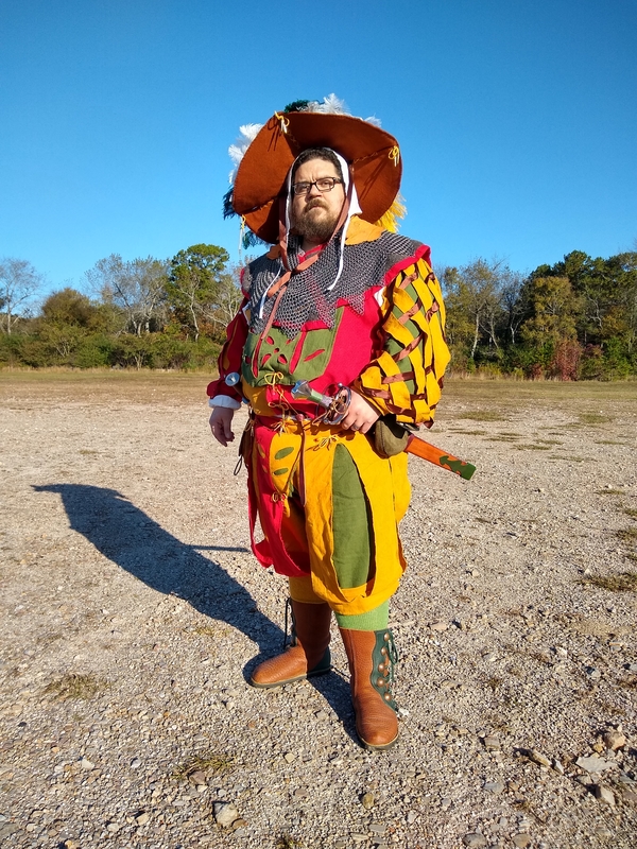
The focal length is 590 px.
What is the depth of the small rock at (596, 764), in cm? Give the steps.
Endpoints: (576, 763), (615, 765)
Actual size: about 13.4 cm
Size in pixels = sqrt((615 - 576)^2 + (765 - 763)^2) = 39 px
Depth = focal length * actual size / size in pixels = 590 * 13.4 / 39 = 202.7 cm
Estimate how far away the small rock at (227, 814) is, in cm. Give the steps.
Endpoints: (212, 814), (239, 814)
Actual size: about 8.1 cm
Size in pixels = 239 - 212 = 27 px
Depth = focal length * actual size / size in pixels = 590 * 8.1 / 27 = 177.0 cm
